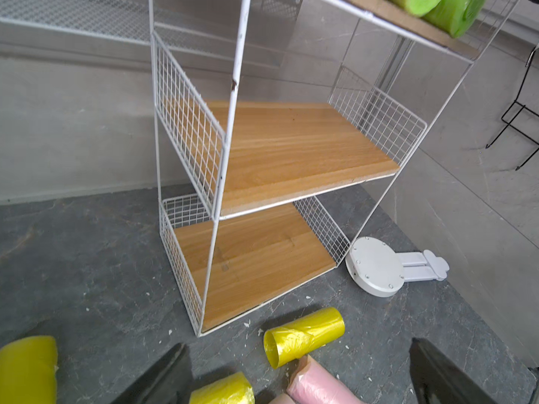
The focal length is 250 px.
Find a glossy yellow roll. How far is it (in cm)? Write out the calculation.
Pixel: (291, 340)
Edges: (265, 352), (341, 317)
Size in pixels = √((341 - 265)² + (352 - 317)²) = 84 px
Physical size ≈ 13.3 cm
Distance = focal length · physical size / size in pixels = 250 · 13.3 / 84 = 39.6 cm
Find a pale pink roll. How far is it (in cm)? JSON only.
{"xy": [316, 388], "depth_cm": 34.6}
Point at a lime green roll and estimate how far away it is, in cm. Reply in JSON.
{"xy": [446, 19], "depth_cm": 24.8}
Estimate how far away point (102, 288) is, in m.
0.38
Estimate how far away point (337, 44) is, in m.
0.60
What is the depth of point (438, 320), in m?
0.56
